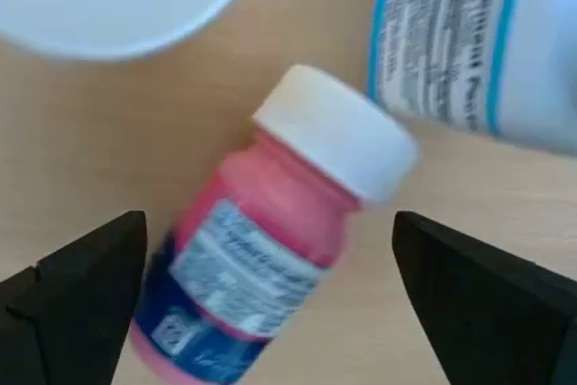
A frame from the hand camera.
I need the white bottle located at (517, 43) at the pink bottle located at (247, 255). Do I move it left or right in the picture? Left.
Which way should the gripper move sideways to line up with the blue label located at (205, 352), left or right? Left.
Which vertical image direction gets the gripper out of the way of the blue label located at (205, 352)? Up.
